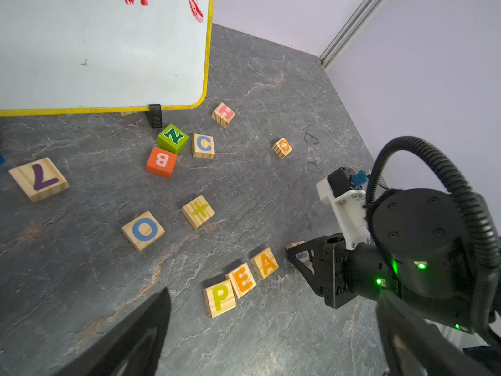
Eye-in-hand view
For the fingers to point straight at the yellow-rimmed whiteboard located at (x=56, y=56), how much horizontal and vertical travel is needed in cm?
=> Left 20.6 cm, then up 10.0 cm
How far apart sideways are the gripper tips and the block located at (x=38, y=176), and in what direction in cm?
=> Left 22.2 cm
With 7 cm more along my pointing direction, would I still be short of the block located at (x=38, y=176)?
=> Yes
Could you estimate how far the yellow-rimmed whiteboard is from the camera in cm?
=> Around 20.6 cm
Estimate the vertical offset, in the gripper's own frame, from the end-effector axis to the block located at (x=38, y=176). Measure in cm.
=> Up 0.3 cm
